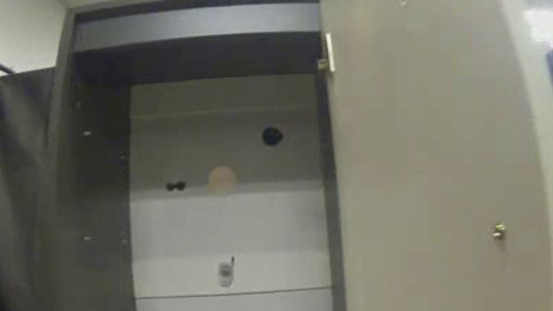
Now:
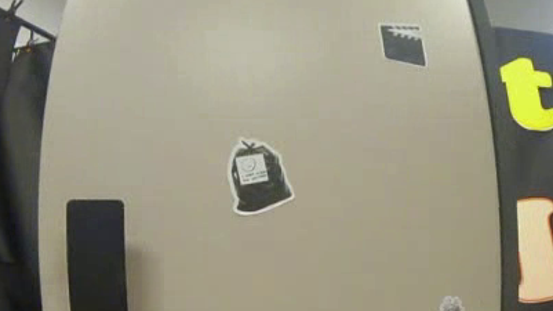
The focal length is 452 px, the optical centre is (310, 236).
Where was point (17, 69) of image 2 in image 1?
out of view
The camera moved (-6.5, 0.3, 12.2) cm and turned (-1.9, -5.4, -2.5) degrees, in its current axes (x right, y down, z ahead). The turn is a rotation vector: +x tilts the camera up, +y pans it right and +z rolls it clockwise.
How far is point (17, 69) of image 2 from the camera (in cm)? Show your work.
Same point in image 1: out of view, so can't triangulate
Depth by eye ≈ 97.7 cm
